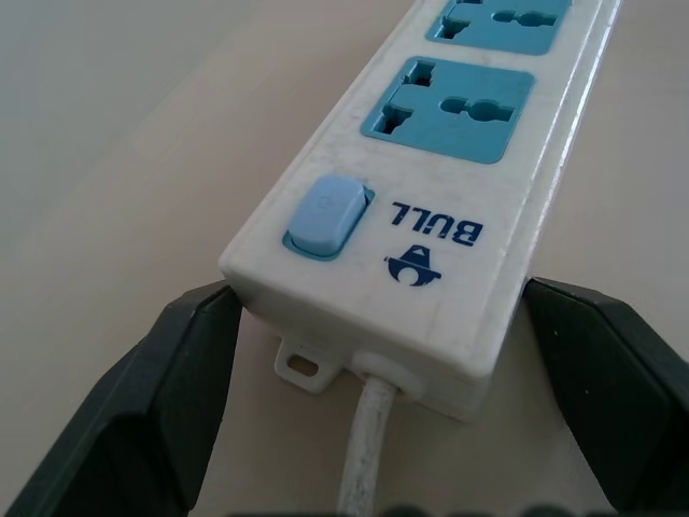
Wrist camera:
Q: Estimate how far from the lens the blue rocker switch is. Answer in a sentence.
A: The z-distance from the camera to the blue rocker switch is 8 cm.
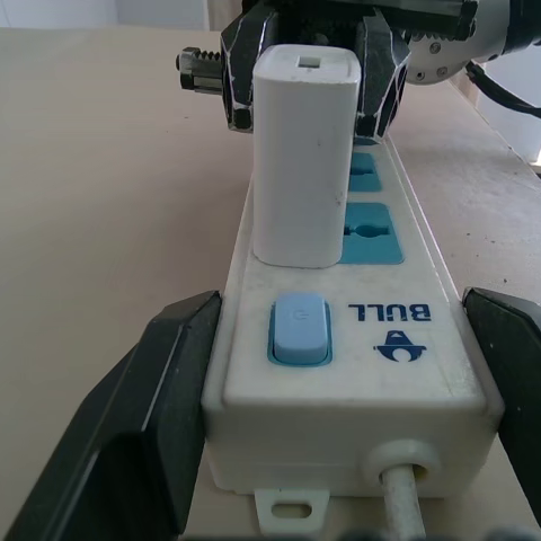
Q: Estimate how far from the lens the white charger is. Answer in a sentence.
A: The z-distance from the camera to the white charger is 10 cm.
